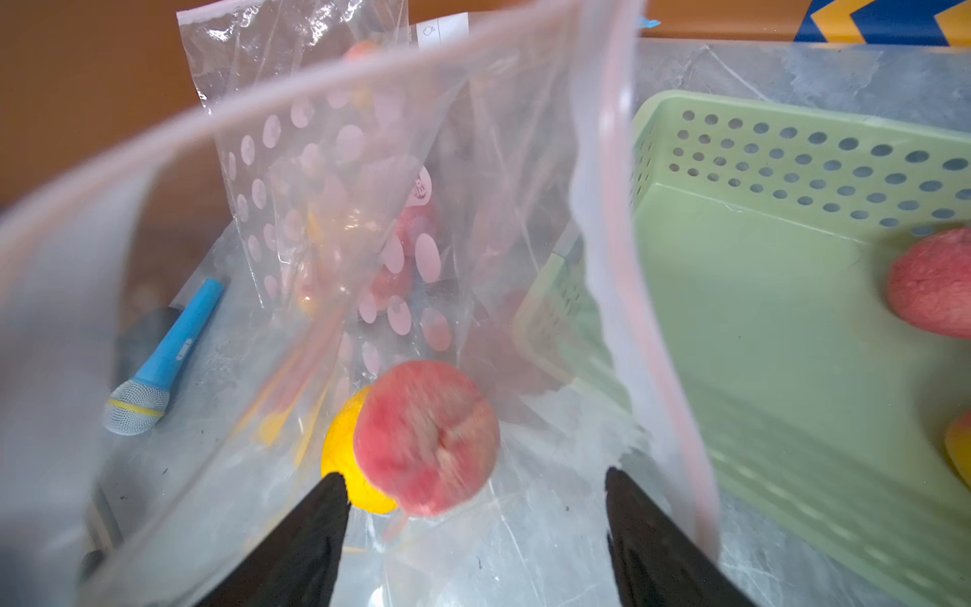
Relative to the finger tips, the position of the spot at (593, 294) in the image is higher.
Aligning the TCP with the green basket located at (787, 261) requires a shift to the right.
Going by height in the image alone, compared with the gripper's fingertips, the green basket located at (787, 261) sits higher.
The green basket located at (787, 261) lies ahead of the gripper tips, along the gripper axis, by 172 millimetres.
